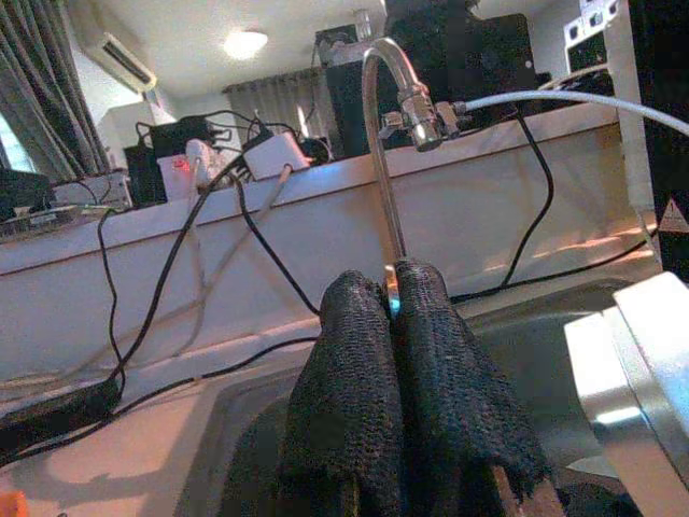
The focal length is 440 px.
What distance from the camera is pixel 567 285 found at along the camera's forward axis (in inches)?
22.34

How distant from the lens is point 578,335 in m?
0.098

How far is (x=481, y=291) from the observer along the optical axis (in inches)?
23.46

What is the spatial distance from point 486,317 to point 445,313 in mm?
489

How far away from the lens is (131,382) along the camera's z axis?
1.781 feet

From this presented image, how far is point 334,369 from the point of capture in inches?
2.57

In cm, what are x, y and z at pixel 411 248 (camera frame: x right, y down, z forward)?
(8.5, -1.7, 58.2)

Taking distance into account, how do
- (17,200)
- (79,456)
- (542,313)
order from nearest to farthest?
(79,456) → (542,313) → (17,200)

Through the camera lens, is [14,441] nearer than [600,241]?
Yes

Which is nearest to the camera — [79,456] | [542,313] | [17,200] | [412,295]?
[412,295]

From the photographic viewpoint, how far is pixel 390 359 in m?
0.069

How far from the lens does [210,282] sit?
541 millimetres

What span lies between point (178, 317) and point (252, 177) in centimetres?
20.0

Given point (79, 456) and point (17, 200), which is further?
point (17, 200)

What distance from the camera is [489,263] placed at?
1.971 feet

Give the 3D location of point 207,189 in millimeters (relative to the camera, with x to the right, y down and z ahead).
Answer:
(-170, -86, 517)

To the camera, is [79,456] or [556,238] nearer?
[79,456]

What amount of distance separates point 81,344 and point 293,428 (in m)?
0.569

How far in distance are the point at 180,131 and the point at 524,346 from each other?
515 millimetres

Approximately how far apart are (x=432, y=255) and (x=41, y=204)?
1.888 ft

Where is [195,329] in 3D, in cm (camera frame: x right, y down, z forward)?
(-19.6, 8.7, 55.2)

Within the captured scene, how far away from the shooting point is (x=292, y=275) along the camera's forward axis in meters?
0.553

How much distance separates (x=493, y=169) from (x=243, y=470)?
46.7cm
